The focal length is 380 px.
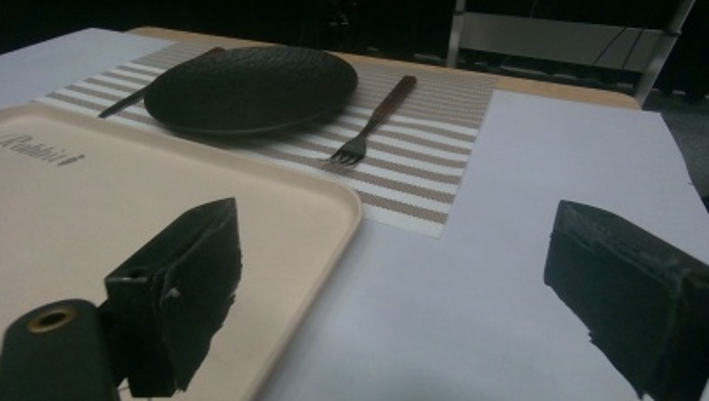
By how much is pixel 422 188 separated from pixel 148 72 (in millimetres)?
383

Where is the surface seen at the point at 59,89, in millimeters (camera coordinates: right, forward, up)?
(-334, 424, 126)

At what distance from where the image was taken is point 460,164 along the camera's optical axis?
0.30 m

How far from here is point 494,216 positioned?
0.26 meters

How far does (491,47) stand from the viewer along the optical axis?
161.9 cm

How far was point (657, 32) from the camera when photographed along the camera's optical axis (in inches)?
51.86

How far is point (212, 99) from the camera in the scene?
37.8cm

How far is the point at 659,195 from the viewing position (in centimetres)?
27.2

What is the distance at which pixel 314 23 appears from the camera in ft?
5.28

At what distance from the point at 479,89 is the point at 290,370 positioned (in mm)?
357

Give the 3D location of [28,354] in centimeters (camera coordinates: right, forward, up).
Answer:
(-4.4, 5.1, -2.1)

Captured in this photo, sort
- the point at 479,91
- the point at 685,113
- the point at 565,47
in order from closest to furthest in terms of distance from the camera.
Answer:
the point at 479,91 < the point at 565,47 < the point at 685,113

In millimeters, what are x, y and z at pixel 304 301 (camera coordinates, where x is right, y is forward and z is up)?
(-25, 191, -51)

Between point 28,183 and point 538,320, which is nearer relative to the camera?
point 538,320

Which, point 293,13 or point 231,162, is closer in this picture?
point 231,162

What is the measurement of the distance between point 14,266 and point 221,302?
0.736ft

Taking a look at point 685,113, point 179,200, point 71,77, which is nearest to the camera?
point 179,200

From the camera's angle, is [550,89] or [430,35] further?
[430,35]

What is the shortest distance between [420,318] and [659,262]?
142mm

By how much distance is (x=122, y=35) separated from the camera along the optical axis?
578 millimetres

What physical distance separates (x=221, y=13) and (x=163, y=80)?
125.7 centimetres

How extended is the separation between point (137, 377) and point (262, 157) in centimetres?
25.9

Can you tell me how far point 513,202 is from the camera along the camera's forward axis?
0.27 metres
